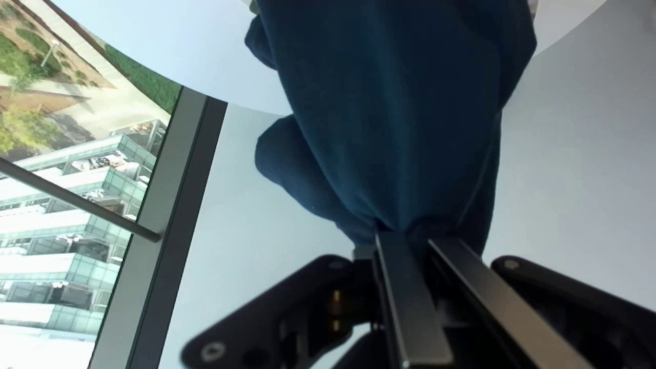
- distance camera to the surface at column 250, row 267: 48.5 in
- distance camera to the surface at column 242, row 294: 47.2 in
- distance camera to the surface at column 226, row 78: 31.7 in
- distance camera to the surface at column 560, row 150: 40.0 in
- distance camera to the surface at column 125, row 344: 50.2 in
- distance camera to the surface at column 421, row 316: 3.5 in
